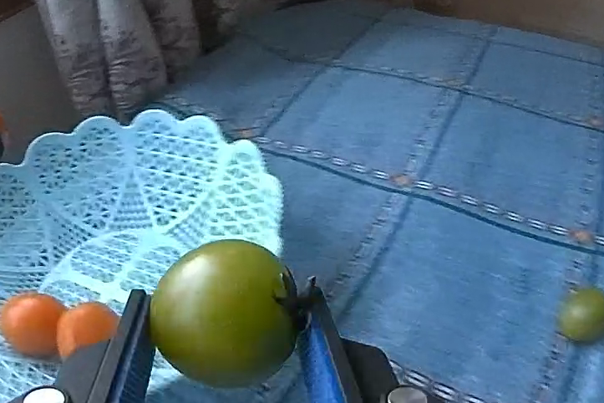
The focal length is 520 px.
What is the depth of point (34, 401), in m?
0.072
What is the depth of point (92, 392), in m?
0.078
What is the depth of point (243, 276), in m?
0.104
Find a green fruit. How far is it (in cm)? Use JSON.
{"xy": [219, 323], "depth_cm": 10.0}
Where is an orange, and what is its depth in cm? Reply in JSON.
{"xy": [28, 316], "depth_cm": 25.4}
